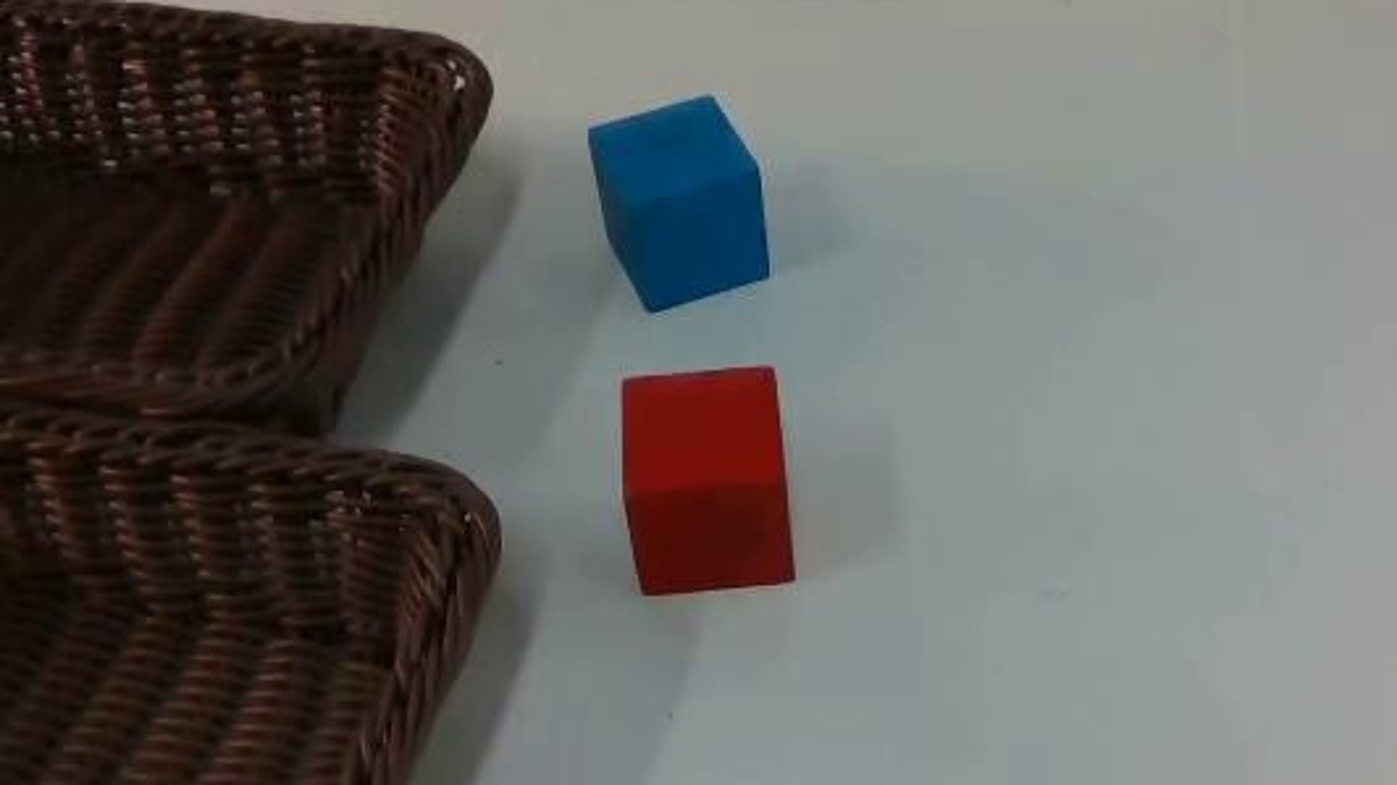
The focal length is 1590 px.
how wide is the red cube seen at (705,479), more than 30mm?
yes
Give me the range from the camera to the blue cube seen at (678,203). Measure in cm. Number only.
55.1
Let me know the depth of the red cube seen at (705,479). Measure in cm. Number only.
46.3
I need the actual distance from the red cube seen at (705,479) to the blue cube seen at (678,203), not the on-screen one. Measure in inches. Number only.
5.3
